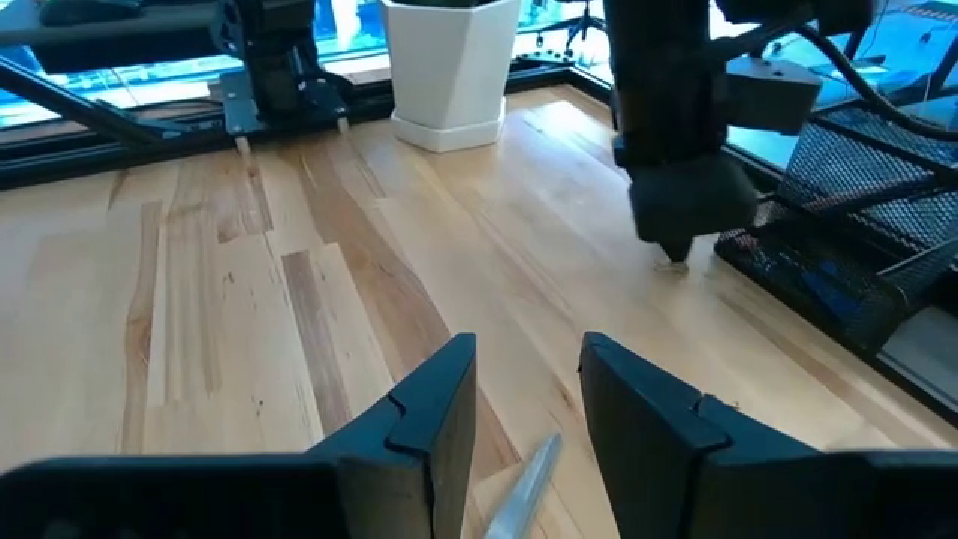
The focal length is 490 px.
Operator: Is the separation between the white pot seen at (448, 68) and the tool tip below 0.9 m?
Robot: yes
